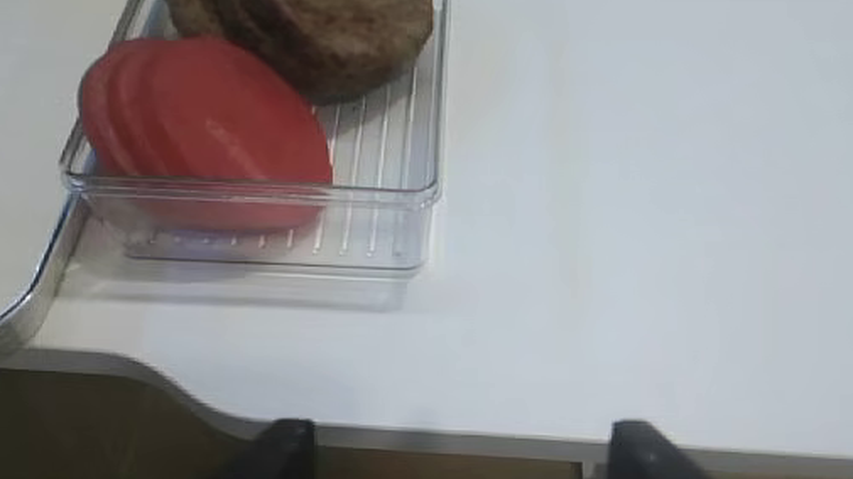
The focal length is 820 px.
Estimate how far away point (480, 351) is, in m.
0.32
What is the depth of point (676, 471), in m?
0.10
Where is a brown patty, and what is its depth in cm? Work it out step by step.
Position in the image: (338, 0)
Opposite edges: (250, 16), (433, 16)
Size in the image = 433 - 250 = 183 px
Physical size ~ 8.5 cm
Distance = focal length * physical size / size in the image = 820 * 8.5 / 183 = 38.1 cm
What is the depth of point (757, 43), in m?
0.43
